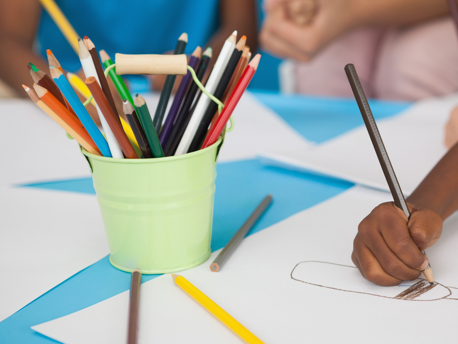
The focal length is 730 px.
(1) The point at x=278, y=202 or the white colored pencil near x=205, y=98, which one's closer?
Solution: The white colored pencil near x=205, y=98
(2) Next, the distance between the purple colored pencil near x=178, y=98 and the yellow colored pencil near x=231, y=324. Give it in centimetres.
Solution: ~18.5 centimetres
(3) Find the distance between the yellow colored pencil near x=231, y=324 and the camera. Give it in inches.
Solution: ~19.9 inches
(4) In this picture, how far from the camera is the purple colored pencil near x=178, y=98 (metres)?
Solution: ~0.574 metres
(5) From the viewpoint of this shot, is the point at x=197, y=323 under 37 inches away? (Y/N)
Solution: Y
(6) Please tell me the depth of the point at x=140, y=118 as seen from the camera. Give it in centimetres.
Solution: ~50.6 centimetres
